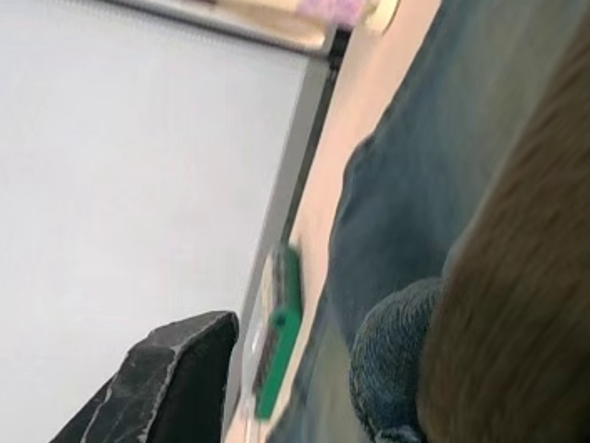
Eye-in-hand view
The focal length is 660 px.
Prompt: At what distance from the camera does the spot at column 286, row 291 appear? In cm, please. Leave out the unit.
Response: 59.6

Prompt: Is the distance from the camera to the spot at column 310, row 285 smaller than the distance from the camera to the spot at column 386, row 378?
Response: No.

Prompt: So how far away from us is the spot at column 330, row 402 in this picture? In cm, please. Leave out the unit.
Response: 42.8

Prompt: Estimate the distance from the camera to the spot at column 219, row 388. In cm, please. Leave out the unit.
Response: 8.8

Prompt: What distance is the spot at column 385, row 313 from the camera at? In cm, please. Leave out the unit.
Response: 8.6

